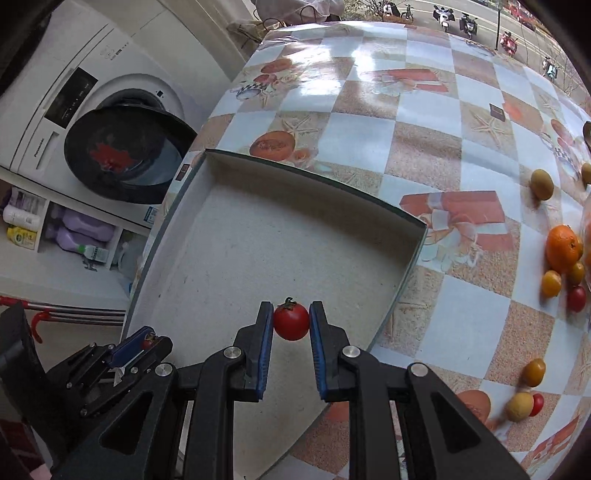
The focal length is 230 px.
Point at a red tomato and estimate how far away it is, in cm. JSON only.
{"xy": [290, 317], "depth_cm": 11.7}
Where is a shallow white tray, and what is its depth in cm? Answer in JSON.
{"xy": [251, 230], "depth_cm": 19.7}
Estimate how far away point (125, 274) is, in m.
0.813
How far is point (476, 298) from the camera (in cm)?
12.0
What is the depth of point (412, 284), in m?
0.143
